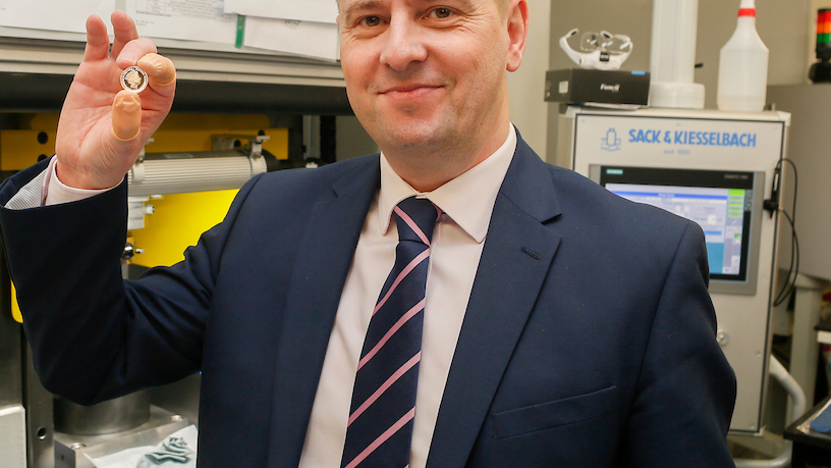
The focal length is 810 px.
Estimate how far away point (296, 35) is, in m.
1.48
